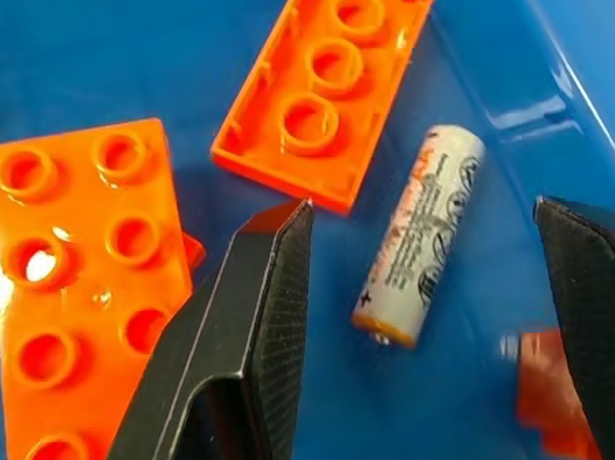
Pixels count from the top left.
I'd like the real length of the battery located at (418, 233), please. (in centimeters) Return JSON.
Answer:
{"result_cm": 5.1}
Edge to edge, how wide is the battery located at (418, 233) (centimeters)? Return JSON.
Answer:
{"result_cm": 1.4}
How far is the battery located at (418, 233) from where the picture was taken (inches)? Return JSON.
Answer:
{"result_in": 4.5}
